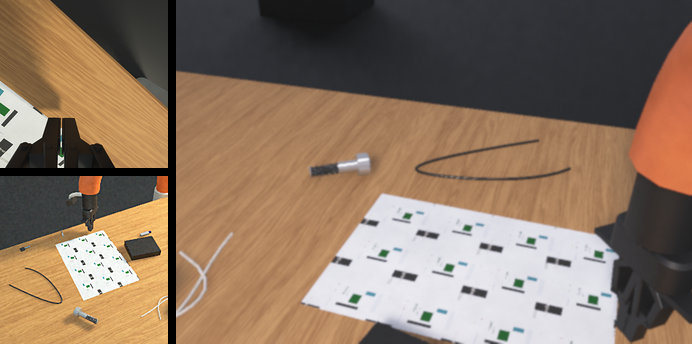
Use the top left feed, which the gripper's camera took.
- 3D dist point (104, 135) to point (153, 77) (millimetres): 772
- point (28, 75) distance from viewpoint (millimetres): 117
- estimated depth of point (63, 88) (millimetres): 125
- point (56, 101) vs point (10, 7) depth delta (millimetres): 30
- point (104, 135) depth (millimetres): 147
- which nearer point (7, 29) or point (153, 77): point (7, 29)
